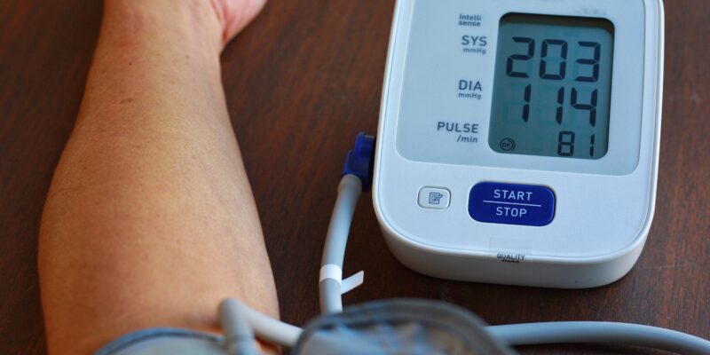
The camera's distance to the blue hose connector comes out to 464 millimeters.
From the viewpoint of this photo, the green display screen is 468 millimeters away.
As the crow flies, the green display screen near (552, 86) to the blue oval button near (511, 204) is 52 millimeters.
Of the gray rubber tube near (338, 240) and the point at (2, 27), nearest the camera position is the gray rubber tube near (338, 240).
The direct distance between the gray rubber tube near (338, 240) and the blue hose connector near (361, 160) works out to 37 millimeters.
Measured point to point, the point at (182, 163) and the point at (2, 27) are 147 millimeters apart.
